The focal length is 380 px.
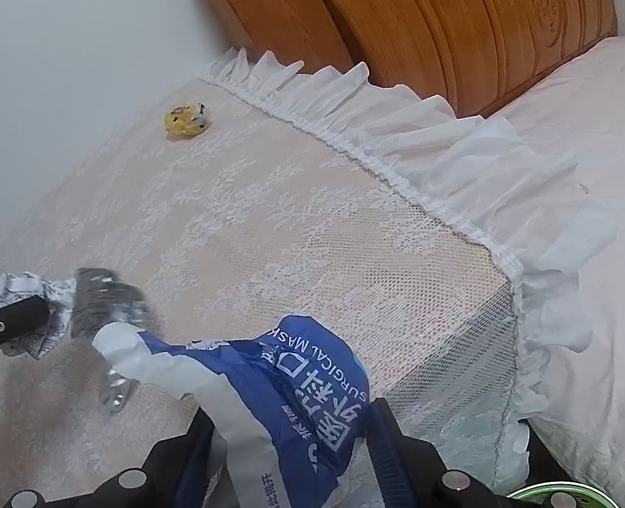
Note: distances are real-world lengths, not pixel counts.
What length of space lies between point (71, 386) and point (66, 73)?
489mm

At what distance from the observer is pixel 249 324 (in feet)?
0.75

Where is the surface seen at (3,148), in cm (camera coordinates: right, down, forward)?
(-49.3, -19.9, 44.7)

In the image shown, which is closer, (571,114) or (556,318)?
(556,318)

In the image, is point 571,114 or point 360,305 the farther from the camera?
point 571,114

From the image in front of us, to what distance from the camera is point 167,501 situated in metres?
0.07

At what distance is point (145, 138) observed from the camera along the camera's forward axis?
48.9 centimetres

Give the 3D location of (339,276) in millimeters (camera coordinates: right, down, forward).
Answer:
(17, 13, 228)

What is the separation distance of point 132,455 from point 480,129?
1.035 feet

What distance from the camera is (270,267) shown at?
25.1 cm

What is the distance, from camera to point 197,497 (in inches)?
2.97

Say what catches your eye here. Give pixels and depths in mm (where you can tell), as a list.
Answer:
- wooden headboard (464, 4)
- wall (109, 44): 469 mm

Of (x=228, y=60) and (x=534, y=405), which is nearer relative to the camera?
(x=534, y=405)

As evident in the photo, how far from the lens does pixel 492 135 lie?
229 mm

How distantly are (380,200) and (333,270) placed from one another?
0.06 meters

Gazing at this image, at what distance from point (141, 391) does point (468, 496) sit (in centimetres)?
22.3

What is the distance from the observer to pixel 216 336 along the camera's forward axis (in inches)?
9.09

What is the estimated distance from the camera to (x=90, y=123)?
1.703 feet
